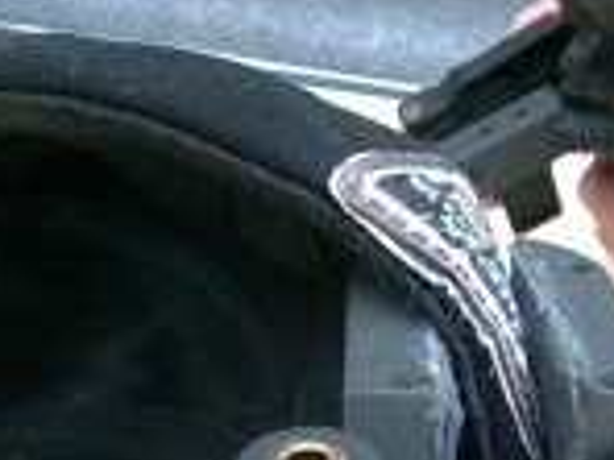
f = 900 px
Is the surface at 333,35 set back farther from the camera than the surface at 458,76? Answer in JSON. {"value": true}
Along the viewing direction, how far away is the surface at 566,118 in centimetres? Answer in JSON. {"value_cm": 23.9}
Estimate the camera's range to the surface at 599,188. I need it in centimetres. Answer in JSON. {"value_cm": 26.0}
The surface at 566,118 to the surface at 333,35, how far in centimetres? Answer in JSON. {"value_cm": 130.7}
Give me the range from the camera to the surface at 458,159. I need it in centimetres. Answer in JSON. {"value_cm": 24.5}
How far off is the surface at 458,76 from the surface at 458,159 in centimetres? Answer in JSON. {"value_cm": 2.8}
